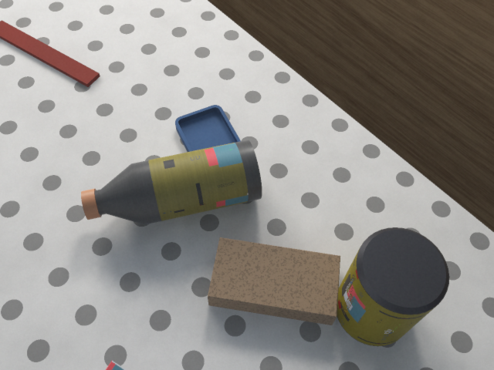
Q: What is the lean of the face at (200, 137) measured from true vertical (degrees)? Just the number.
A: 90
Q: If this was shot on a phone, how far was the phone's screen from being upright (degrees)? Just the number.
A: 59
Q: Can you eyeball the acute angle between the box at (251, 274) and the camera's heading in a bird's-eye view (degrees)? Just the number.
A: 83
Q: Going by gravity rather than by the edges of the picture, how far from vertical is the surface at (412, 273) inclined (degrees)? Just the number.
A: 90
